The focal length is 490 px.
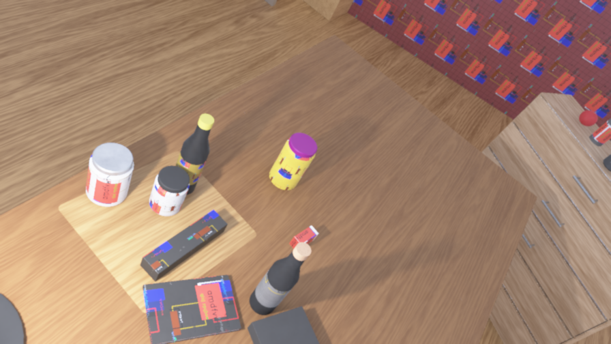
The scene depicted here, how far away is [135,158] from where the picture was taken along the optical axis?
1170mm

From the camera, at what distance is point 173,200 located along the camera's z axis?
1.058m

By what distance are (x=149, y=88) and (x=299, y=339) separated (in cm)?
162.3

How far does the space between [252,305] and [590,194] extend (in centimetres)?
141.8

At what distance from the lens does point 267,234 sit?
118.7 centimetres

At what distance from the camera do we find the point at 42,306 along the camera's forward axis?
88.9 centimetres

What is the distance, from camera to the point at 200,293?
101.3 cm

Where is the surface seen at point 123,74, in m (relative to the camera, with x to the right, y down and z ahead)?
(-0.838, -0.451, 2.268)

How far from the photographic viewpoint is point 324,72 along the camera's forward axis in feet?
5.619

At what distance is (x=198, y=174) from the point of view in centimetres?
112.0

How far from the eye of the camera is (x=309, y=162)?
122.6 centimetres

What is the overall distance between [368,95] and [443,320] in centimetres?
82.2

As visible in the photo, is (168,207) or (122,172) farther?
(168,207)

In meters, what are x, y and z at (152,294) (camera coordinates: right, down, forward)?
(-0.302, 0.242, 0.971)

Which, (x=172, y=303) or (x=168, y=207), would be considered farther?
(x=168, y=207)

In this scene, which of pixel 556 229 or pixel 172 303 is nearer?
pixel 172 303

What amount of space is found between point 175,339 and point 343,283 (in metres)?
0.424
